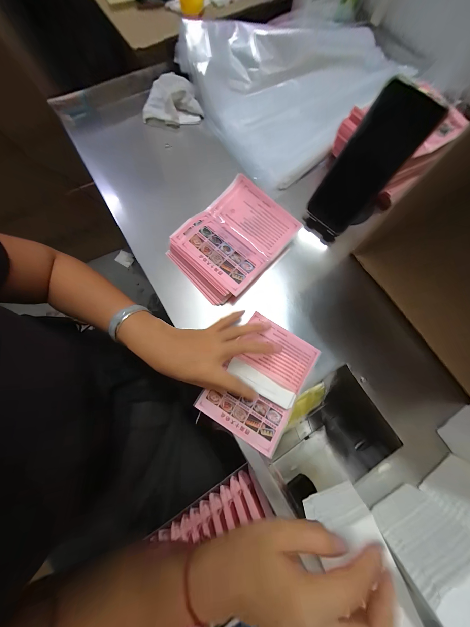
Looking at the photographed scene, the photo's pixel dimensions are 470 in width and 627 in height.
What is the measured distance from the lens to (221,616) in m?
0.159

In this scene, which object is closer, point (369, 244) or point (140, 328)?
point (140, 328)

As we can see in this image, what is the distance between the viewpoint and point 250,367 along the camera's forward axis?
0.925ft

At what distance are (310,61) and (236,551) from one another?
757 millimetres

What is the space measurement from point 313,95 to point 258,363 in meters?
0.520

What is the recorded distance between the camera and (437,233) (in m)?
0.481

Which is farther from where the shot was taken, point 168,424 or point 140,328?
point 168,424

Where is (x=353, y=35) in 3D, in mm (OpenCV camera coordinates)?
(242, -570, 414)

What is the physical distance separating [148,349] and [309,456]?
379 millimetres

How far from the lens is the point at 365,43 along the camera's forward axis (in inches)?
16.69

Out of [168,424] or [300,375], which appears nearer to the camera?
[300,375]

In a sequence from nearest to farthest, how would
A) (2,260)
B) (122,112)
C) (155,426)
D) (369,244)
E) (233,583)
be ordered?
(233,583) < (2,260) < (369,244) < (155,426) < (122,112)

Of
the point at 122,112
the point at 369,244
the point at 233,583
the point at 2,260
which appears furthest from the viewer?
the point at 122,112

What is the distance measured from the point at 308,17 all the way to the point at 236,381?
747 millimetres

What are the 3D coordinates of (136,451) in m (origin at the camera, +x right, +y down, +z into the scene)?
(-0.157, 0.220, 0.322)

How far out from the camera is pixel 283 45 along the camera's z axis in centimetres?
38.0

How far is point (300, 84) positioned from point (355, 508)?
69.7 cm

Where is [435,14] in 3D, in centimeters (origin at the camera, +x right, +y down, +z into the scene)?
(35.8, -53.4, 36.1)

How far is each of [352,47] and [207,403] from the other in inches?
29.09

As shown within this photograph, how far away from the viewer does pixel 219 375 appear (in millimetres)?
239

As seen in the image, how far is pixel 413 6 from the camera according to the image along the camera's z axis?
39.1 cm

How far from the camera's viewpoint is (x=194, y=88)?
376 mm

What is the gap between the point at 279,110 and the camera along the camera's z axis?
39.4 cm
